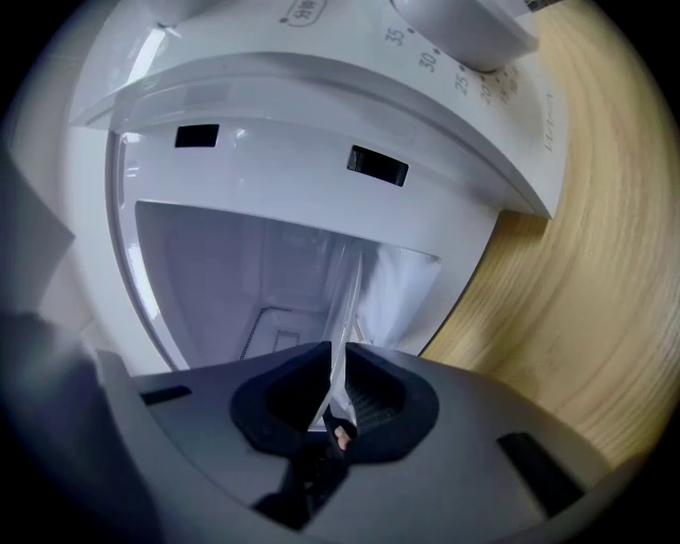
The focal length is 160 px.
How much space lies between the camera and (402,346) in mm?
110

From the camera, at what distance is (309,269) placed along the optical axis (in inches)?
14.56

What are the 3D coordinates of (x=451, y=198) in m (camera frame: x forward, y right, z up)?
(0.063, 0.053, 0.033)

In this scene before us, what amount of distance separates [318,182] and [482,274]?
0.125 m

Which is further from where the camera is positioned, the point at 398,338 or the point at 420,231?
the point at 398,338

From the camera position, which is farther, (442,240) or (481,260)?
(481,260)

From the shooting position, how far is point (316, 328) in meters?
0.384

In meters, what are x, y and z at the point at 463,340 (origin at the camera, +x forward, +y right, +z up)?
(0.097, 0.094, -0.054)

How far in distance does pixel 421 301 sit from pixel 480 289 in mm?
52

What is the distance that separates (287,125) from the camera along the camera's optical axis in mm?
47

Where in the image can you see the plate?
(350,303)

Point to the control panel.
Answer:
(468, 61)

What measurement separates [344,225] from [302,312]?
38.3cm

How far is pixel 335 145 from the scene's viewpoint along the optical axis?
0.169ft

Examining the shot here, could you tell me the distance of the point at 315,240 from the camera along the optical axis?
33.6 cm

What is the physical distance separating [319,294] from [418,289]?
1.079 ft

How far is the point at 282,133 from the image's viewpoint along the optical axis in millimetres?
48

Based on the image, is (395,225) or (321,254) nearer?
(395,225)

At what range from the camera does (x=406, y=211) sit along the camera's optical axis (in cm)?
6.5
